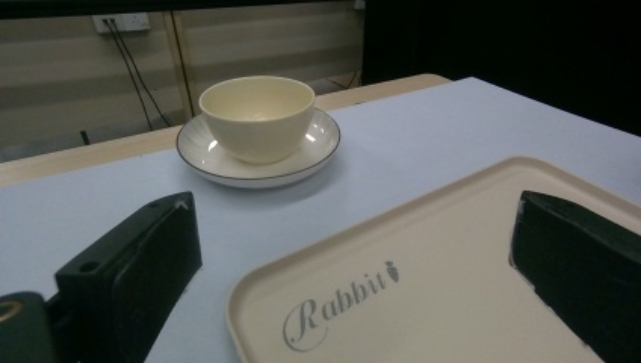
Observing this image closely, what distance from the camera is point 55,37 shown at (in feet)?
3.527

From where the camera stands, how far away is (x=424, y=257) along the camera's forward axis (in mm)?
265

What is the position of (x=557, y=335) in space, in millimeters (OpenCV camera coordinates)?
(159, 103, 217)

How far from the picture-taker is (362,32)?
174.7cm

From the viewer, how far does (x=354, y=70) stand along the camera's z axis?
72.65 inches

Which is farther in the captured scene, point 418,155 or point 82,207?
point 418,155

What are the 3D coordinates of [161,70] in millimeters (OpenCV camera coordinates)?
(-633, -443, 1304)

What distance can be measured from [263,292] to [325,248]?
0.195 feet

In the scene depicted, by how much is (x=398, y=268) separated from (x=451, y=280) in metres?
0.040

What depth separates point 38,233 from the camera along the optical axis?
0.901 ft

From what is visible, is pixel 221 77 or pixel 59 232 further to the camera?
pixel 221 77

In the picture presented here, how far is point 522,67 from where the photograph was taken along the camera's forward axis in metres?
0.892

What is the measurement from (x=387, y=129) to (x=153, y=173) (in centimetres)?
29.5

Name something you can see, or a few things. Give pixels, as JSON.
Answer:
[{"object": "bowl", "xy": [259, 114]}]

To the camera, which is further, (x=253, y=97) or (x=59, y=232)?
(x=253, y=97)

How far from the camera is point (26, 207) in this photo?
0.983 feet

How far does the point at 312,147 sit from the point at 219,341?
0.756ft

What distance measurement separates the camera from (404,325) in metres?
0.217
